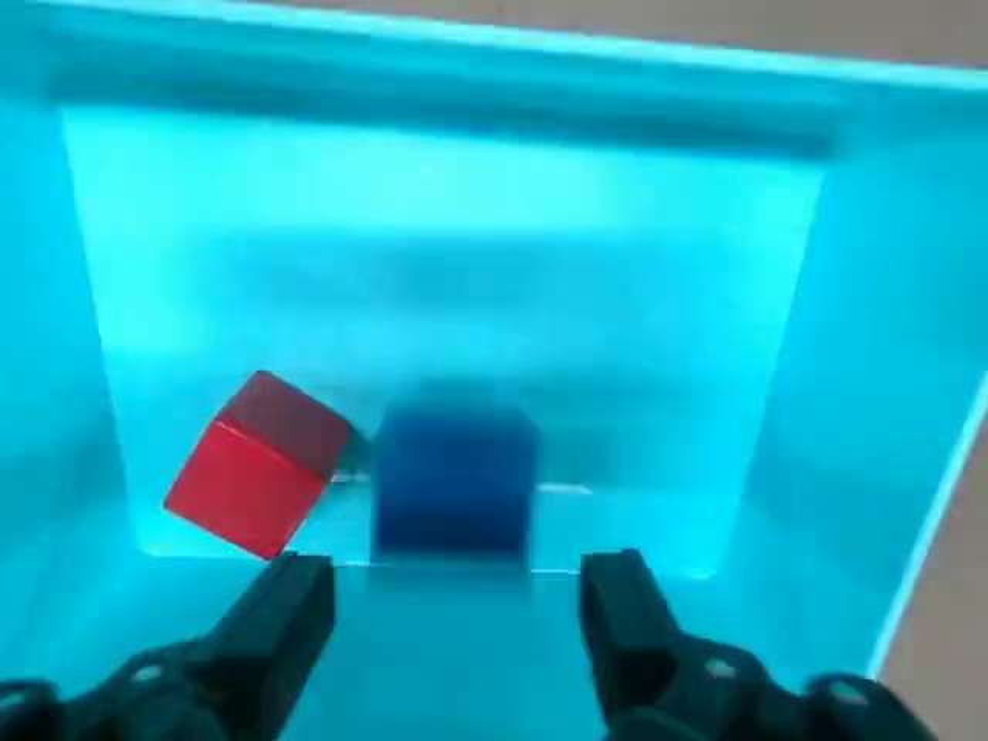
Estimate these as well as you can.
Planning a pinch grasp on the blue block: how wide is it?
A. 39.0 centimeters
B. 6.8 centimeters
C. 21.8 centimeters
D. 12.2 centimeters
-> B.
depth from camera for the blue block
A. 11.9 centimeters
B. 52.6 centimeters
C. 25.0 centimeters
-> C.
